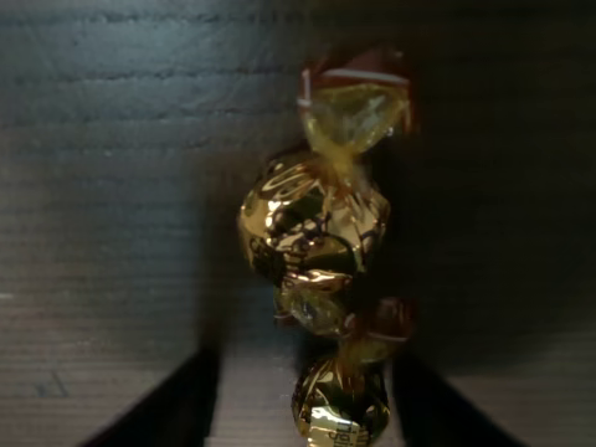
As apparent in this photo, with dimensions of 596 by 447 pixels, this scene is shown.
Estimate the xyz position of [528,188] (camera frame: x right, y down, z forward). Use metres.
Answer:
(0.040, -0.006, 0.069)

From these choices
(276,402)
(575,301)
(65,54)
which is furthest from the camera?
(276,402)

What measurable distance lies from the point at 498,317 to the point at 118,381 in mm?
91

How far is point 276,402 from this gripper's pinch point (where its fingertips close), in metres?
0.02

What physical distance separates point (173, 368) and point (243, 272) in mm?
35

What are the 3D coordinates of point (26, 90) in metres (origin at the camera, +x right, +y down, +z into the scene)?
(-0.041, -0.020, 0.063)

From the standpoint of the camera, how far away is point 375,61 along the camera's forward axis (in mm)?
56

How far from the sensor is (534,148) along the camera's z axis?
2.56 inches

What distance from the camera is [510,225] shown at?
0.07 m

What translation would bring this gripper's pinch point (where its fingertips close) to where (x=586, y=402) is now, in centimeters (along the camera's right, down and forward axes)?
(7.0, 1.4, 0.0)

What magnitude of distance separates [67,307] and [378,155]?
0.236 ft

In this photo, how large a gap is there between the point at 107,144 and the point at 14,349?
0.06 m

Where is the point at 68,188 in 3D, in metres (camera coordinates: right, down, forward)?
(-0.040, -0.006, 0.071)

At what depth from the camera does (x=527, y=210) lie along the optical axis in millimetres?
71

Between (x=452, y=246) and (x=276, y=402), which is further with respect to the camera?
(x=276, y=402)

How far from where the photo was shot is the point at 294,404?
87 mm

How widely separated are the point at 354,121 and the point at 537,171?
3.5 cm

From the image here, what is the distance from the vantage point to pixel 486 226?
73 millimetres

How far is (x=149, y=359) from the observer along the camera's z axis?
9.6cm

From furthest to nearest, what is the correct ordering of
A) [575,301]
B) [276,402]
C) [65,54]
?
[276,402] > [575,301] > [65,54]

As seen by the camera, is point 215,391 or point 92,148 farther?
point 215,391

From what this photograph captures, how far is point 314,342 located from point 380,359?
1.8cm

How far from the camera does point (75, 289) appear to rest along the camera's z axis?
8.5 centimetres

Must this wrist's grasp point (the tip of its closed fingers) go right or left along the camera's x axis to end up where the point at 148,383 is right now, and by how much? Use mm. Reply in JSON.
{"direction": "left", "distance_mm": 40}

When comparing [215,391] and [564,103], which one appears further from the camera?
[215,391]

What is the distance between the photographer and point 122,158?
0.07 m
